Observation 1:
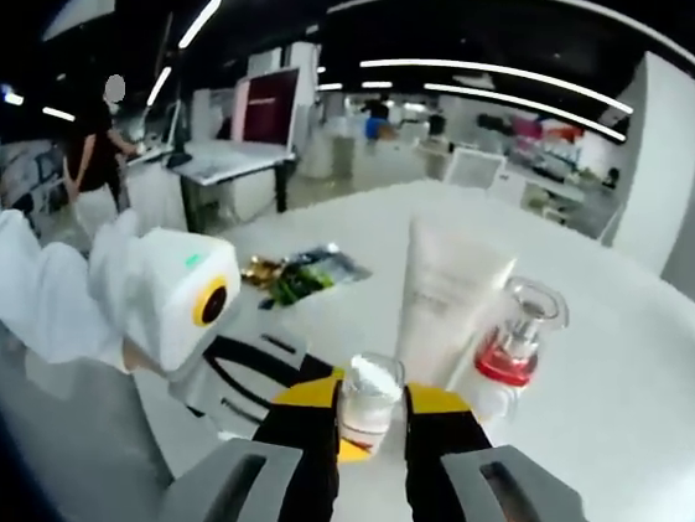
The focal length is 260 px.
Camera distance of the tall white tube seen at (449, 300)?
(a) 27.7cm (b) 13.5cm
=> b
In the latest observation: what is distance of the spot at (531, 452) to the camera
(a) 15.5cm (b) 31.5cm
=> a
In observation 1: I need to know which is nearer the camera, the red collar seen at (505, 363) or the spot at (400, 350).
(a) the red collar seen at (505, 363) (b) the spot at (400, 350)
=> a
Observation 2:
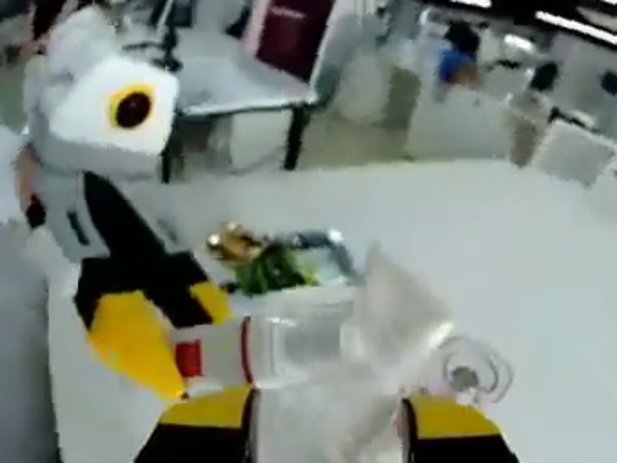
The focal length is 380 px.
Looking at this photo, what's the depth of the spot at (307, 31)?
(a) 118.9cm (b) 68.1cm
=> b
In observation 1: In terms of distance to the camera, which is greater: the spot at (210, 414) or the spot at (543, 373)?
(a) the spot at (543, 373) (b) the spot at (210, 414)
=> a
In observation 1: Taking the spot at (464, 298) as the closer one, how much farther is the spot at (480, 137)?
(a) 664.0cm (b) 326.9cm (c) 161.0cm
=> b
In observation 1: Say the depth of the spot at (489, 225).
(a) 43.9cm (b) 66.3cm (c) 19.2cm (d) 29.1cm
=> b
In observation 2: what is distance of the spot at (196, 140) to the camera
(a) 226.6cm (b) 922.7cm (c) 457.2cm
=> a
